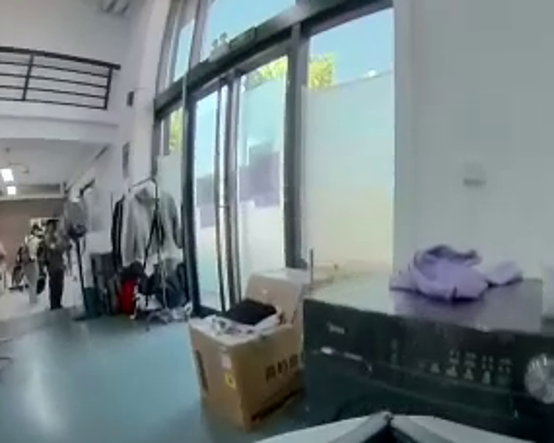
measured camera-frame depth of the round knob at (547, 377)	23.3cm
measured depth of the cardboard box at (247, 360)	133.0cm
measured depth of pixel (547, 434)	22.2cm
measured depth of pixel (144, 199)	320.2cm
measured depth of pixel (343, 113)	193.6cm
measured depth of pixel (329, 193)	200.8cm
